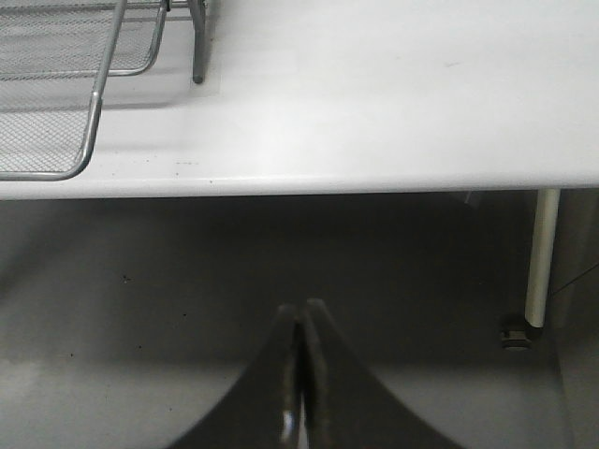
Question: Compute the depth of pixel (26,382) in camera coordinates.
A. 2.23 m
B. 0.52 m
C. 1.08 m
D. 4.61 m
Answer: C

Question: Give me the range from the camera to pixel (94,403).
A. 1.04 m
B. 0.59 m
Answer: A

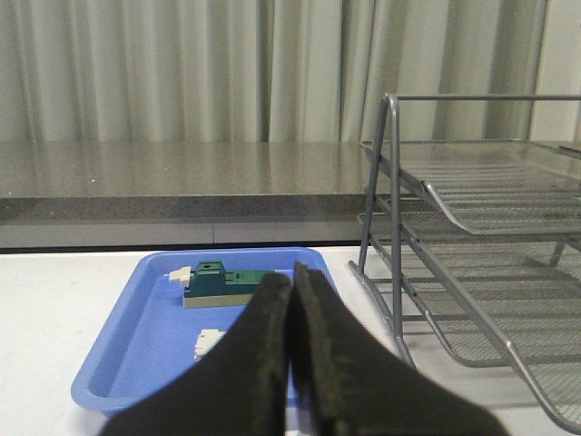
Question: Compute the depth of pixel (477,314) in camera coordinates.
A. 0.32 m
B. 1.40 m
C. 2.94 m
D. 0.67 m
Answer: A

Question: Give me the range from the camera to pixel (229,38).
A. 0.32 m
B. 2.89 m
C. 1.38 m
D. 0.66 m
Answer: C

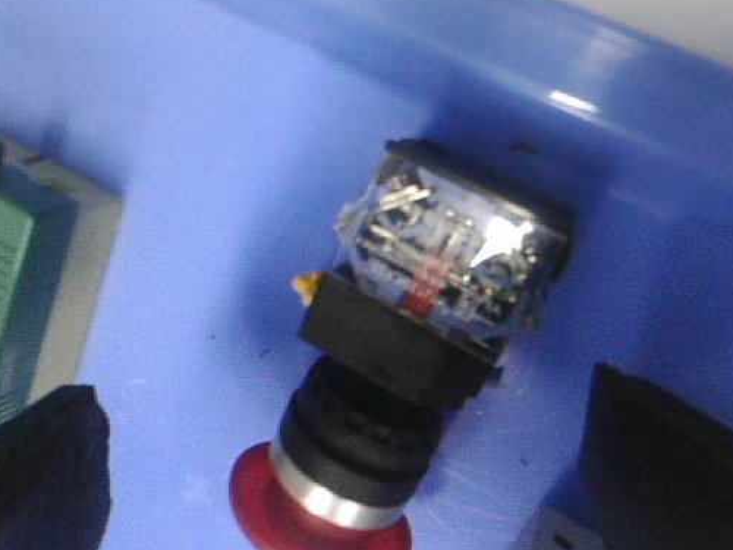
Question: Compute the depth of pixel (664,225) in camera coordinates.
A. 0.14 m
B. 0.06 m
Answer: A

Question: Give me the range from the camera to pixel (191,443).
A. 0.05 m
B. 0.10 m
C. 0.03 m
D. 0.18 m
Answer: D

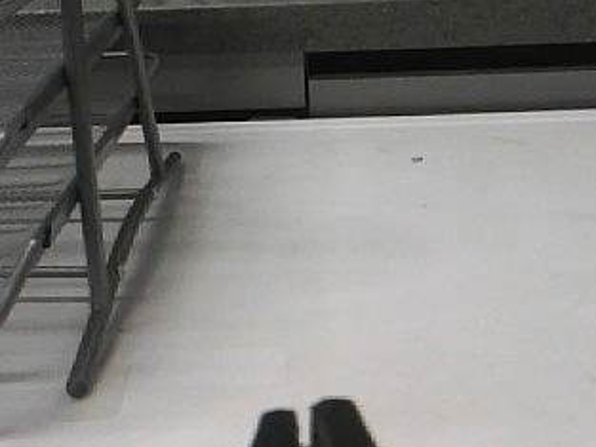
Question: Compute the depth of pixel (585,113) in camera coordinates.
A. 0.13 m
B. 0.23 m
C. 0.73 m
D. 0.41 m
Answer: C

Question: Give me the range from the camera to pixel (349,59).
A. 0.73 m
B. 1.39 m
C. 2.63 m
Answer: A

